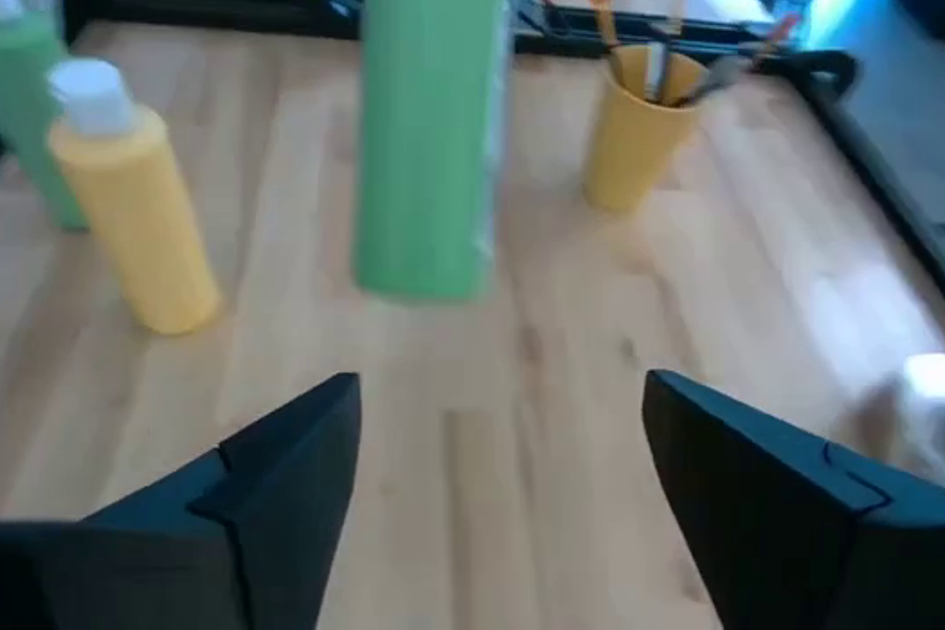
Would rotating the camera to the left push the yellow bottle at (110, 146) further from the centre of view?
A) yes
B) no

B)

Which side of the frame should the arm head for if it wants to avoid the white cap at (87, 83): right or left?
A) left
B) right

B)

